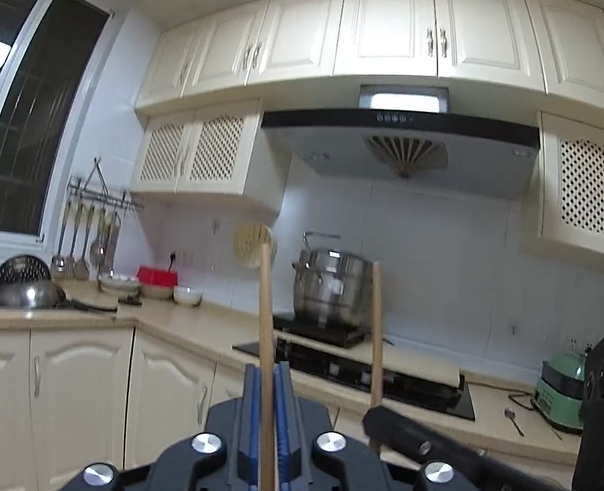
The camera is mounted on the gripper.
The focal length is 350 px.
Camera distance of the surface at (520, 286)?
3.8 feet.
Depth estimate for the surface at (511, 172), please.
3.2 feet.
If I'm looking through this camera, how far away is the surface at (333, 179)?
5.1 feet.
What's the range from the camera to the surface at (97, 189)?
4.9 feet.
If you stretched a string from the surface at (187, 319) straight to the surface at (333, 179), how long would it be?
2.9 feet.
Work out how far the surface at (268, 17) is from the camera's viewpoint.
4.3 feet.
